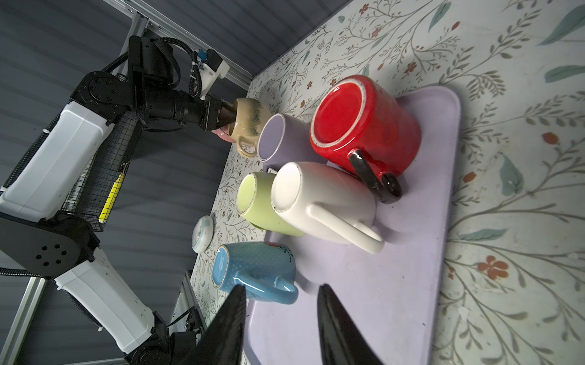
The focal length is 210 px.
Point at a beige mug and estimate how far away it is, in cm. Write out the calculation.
Location: (253, 114)
Edges: (237, 149), (256, 100)
Size in the image = √((256 − 237)² + (149 − 100)²) = 53 px
Real size ≈ 11.1 cm
Depth = focal length × real size / size in the image = 210 × 11.1 / 53 = 44.0 cm
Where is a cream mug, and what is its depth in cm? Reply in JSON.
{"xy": [326, 203], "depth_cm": 19.7}
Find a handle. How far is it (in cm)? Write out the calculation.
Location: (360, 234)
Edges: (308, 205), (382, 247)
Size in the image = √((382 − 308)² + (247 − 205)²) = 85 px
Real size ≈ 7.8 cm
Depth = focal length × real size / size in the image = 210 × 7.8 / 85 = 19.3 cm
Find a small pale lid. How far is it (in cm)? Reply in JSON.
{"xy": [202, 237], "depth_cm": 61.8}
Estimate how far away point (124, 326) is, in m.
0.385
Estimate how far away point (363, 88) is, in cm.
18.5
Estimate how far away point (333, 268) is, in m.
0.257
